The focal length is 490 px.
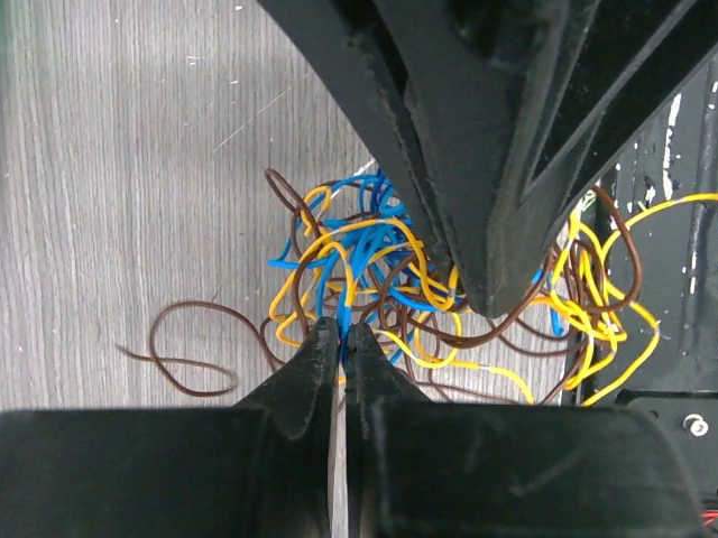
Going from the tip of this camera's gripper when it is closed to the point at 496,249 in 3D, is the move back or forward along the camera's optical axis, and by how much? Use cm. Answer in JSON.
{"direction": "back", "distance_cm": 6.9}

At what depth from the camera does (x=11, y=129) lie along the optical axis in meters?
0.24

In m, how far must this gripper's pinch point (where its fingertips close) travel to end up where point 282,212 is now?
0.11

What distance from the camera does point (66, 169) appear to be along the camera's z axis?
24.3 cm

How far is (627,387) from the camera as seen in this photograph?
0.26 m

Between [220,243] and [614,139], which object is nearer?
[614,139]

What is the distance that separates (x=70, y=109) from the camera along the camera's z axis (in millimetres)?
239

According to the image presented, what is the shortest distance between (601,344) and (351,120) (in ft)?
0.74

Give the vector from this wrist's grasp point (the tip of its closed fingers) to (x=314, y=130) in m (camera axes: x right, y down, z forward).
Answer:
(-0.016, -0.087, 0.091)

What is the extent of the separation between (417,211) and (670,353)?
229 mm

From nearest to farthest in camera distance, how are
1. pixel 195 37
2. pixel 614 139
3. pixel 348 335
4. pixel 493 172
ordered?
1. pixel 493 172
2. pixel 614 139
3. pixel 348 335
4. pixel 195 37

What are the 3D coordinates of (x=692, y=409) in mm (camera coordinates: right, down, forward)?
(170, 72, 248)

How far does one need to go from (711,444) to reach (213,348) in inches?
10.36

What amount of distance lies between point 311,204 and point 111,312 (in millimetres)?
122

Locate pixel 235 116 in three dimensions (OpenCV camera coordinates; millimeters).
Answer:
(-62, -76, 239)

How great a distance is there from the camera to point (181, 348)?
256mm

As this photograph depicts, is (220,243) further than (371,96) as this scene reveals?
Yes

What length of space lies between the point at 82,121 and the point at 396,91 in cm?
23.5

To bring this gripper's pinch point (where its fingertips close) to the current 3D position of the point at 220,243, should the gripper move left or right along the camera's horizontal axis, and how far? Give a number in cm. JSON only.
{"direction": "left", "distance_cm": 6.5}

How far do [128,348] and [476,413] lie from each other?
0.26m

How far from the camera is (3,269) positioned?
0.823 feet

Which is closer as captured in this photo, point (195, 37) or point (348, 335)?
point (348, 335)

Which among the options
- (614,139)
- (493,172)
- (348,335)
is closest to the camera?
(493,172)

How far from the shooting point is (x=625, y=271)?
24.7 centimetres

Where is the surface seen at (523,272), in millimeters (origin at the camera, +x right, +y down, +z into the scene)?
(33, 1, 98)

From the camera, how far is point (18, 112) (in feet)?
0.79

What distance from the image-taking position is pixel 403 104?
0.210 ft
